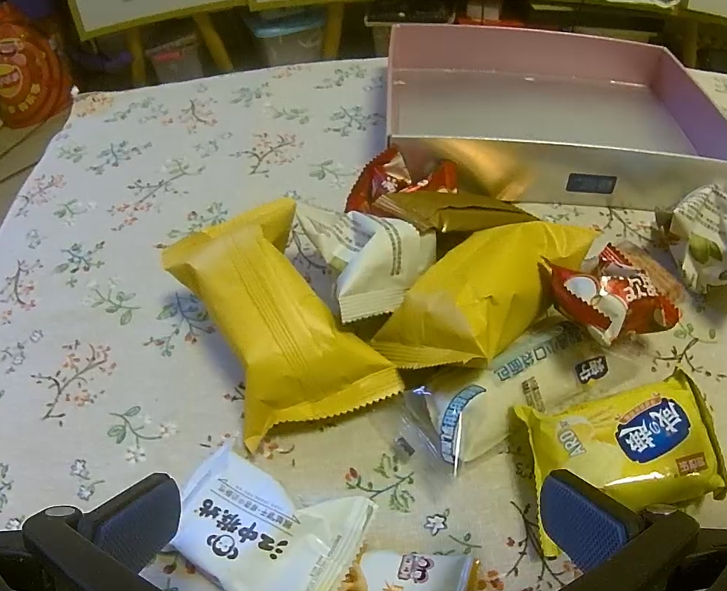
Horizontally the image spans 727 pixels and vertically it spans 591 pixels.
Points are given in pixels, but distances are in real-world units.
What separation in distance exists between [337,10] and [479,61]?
735 millimetres

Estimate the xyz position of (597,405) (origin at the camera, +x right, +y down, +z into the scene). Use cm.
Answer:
(9.6, 4.4, 20.9)

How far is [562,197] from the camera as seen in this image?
1.063 feet

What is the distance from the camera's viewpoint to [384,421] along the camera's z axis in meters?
0.24

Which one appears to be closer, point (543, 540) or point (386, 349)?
point (543, 540)

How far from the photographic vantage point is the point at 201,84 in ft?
1.58

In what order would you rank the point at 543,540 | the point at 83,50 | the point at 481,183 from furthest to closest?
the point at 83,50
the point at 481,183
the point at 543,540

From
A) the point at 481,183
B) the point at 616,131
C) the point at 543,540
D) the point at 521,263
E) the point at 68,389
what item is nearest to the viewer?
the point at 543,540

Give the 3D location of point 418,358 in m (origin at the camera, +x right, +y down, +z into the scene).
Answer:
(0.023, 0.026, 0.229)

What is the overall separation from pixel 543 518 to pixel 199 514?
0.14 m

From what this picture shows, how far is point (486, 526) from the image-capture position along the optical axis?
20.2 centimetres

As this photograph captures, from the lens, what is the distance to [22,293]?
319mm

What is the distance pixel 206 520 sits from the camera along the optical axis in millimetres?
196

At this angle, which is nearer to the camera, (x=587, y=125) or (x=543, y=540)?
(x=543, y=540)

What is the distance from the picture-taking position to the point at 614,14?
40.03 inches

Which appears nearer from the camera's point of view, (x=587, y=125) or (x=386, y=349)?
(x=386, y=349)

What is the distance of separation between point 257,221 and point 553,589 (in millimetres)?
203

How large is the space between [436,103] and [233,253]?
25.0cm

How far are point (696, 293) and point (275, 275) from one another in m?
0.23

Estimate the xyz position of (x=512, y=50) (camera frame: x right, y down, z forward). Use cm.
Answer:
(12.8, -21.5, 43.9)

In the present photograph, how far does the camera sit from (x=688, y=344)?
0.826ft

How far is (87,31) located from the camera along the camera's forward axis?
100.7cm

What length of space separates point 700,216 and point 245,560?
0.27 meters
